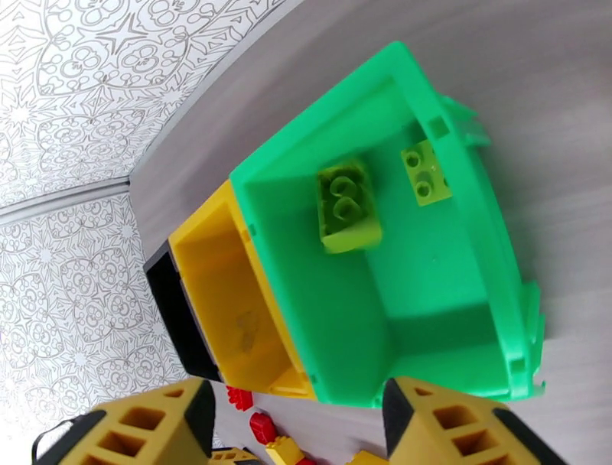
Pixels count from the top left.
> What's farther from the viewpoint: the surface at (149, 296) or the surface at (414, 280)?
The surface at (149, 296).
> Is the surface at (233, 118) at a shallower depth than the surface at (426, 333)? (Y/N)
N.
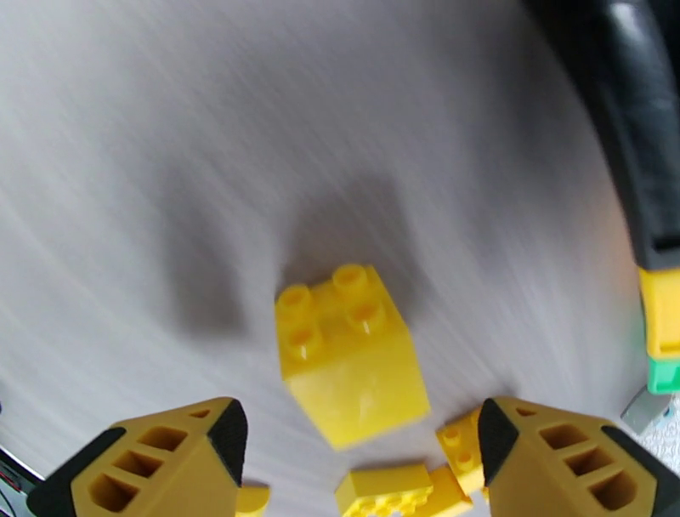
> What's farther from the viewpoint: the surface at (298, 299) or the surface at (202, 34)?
The surface at (298, 299).
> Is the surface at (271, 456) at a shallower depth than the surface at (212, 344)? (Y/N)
N.
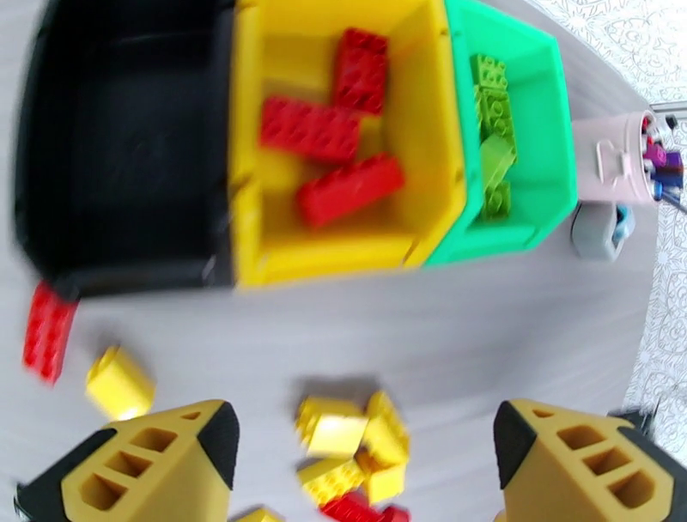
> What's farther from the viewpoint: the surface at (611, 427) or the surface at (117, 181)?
The surface at (117, 181).
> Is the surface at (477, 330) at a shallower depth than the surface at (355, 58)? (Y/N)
N.
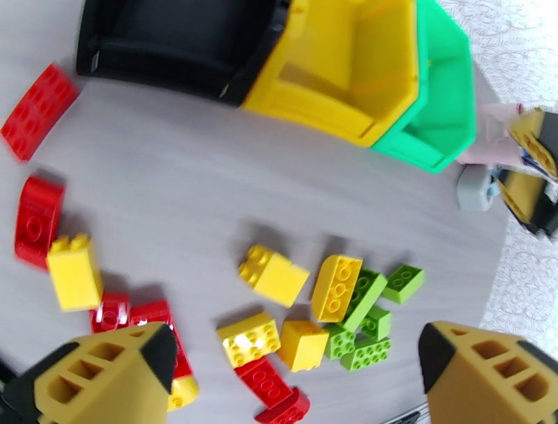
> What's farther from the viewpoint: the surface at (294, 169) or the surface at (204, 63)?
The surface at (294, 169).
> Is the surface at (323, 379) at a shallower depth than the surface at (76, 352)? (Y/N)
N.
